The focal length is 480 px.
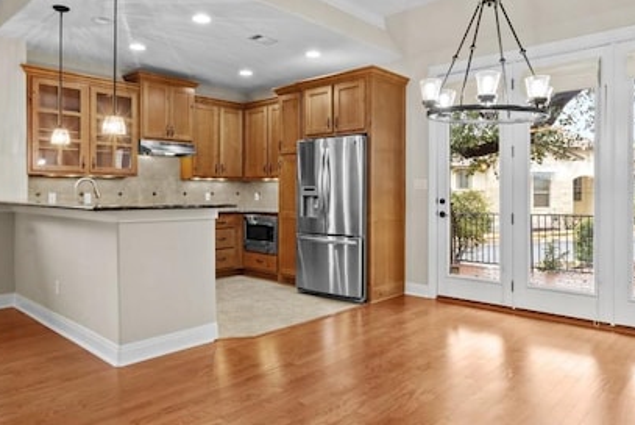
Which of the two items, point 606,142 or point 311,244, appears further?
point 311,244

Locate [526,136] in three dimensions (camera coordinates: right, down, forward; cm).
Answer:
(200, -73, 464)

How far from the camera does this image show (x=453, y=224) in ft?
17.1

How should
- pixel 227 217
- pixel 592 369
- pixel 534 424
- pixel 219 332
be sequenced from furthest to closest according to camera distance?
pixel 227 217, pixel 219 332, pixel 592 369, pixel 534 424

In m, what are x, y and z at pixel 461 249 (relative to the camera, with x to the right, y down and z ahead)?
(1.53, 0.39, 5.18)

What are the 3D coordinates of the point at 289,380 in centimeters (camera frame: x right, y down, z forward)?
(-18, 106, 306)

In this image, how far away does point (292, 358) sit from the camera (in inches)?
136

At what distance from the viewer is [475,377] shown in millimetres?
3129

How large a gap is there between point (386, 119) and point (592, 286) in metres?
2.55

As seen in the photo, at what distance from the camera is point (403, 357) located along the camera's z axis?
3.49m

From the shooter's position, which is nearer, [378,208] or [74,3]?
[74,3]

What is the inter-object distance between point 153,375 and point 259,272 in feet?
11.9

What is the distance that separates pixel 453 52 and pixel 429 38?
0.30 meters

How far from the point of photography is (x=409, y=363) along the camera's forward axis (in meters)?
3.37

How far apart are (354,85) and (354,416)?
358 cm

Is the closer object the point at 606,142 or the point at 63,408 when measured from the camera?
the point at 63,408

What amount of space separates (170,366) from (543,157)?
12.2 ft

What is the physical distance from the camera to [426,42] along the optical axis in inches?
204

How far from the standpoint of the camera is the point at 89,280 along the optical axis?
3.58 metres

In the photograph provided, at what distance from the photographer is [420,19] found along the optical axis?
5.09 meters

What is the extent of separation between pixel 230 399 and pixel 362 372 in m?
0.90

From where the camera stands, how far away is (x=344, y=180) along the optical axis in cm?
521

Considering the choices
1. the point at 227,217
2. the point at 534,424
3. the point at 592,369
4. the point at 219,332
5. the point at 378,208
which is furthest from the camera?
the point at 227,217
